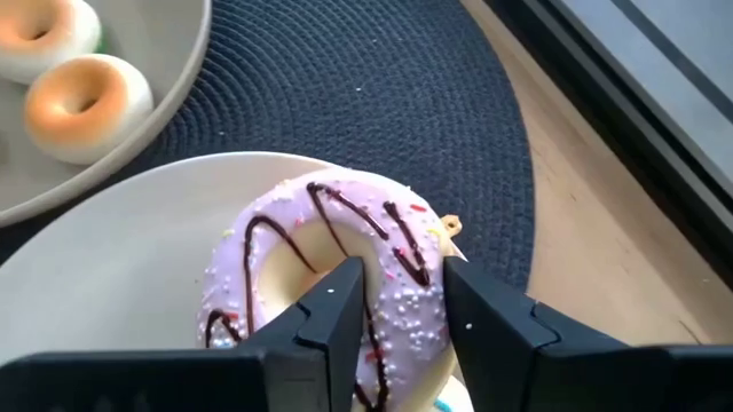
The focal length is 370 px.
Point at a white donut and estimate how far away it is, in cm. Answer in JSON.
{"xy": [89, 97], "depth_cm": 15.3}
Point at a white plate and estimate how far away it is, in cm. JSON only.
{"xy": [100, 287], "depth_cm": 14.5}
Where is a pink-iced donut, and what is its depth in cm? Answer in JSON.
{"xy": [335, 213], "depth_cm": 10.7}
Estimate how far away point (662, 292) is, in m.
0.17
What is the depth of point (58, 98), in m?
0.15
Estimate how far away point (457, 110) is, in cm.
18.9
